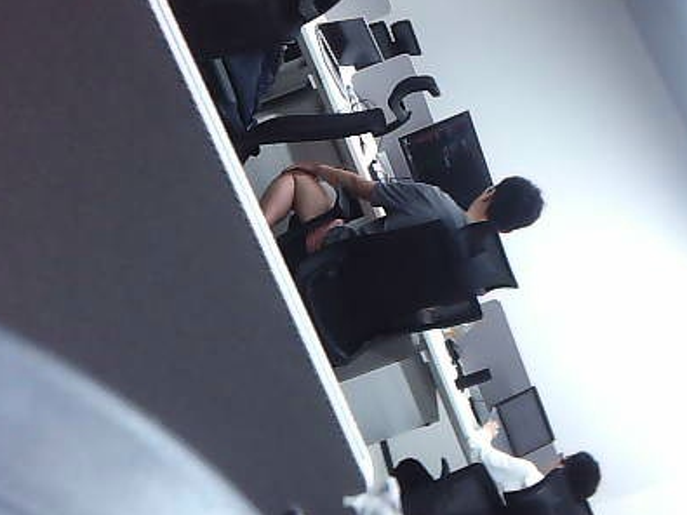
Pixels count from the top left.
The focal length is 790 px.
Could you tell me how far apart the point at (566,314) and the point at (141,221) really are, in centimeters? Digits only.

425.2

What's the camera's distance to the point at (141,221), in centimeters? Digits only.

32.5

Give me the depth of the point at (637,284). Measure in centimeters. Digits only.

429.9

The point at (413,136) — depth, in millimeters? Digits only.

3728

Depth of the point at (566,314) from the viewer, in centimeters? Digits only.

435.3

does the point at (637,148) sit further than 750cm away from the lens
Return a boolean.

false

